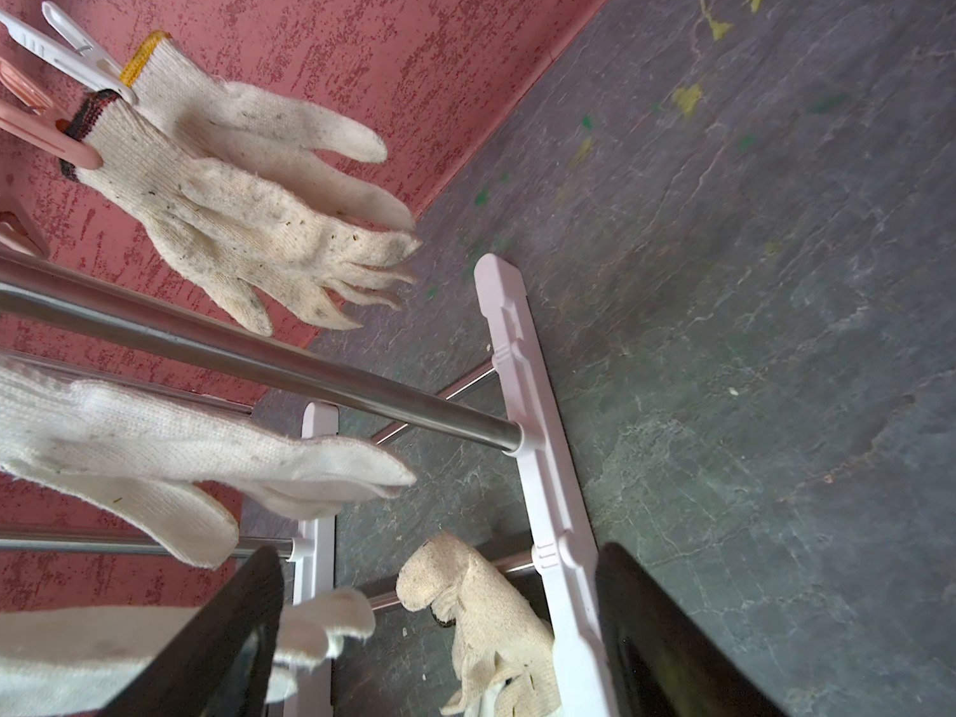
Picture-wise, does getting the dirty glove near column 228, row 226 to the white clip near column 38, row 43 require moving it down or up? -> up
Is the dirty glove to be moved right or left in the image to line up with the gripper, which stays still? -> right
The white clip doesn't move. Which way, right or left, does the dirty glove need to travel in the image to reach it? -> left
Would the fingertips stop short of the white clip with the gripper advancing 0.1 metres? True or false? -> true
